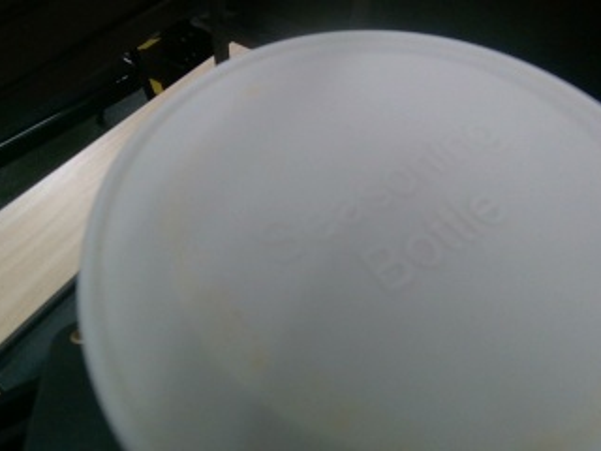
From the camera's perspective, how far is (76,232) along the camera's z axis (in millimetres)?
366

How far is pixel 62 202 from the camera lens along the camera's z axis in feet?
1.257

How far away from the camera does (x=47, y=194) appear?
38.6 centimetres

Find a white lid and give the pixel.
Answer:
(387,245)

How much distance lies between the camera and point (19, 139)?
817mm
